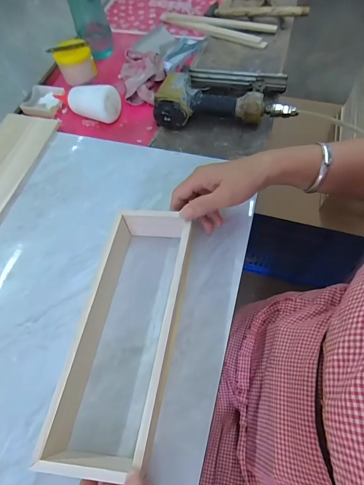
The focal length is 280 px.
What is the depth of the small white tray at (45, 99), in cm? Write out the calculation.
Endpoints: (20, 104), (62, 104)
True size ≈ 9.0 cm
Apparent size = 62 - 20 = 42 px
Distance = focal length * true size / apparent size = 280 * 9.0 / 42 = 60.0 cm
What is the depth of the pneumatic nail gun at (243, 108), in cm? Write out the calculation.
Endpoints: (153, 114), (295, 106)
True size ≈ 27.2 cm
Apparent size = sqrt((295 - 153)^2 + (114 - 106)^2) = 142 px
Distance = focal length * true size / apparent size = 280 * 27.2 / 142 = 53.6 cm
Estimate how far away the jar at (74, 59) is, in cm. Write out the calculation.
Endpoints: (64, 41), (87, 84)
True size ≈ 10.7 cm
Apparent size = sqrt((87 - 64)^2 + (84 - 41)^2) = 49 px
Distance = focal length * true size / apparent size = 280 * 10.7 / 49 = 61.1 cm
